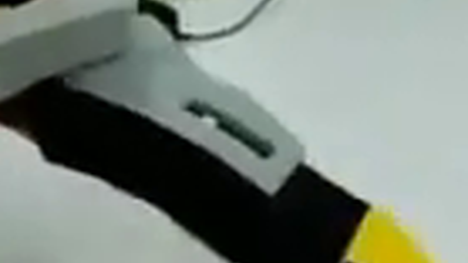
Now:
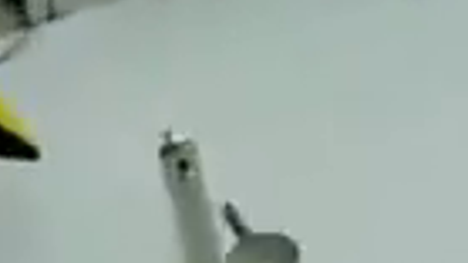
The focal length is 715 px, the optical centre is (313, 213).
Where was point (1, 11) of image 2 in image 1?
out of view
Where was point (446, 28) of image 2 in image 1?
out of view
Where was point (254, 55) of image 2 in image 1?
out of view
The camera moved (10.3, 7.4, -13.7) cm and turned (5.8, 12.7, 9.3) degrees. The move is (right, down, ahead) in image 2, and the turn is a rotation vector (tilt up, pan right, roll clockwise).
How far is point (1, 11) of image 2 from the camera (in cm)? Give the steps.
Match in image 1: out of view, so can't triangulate
Depth ≈ 328.7 cm
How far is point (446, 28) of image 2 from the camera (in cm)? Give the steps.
Match in image 1: out of view, so can't triangulate
Depth ≈ 47.1 cm
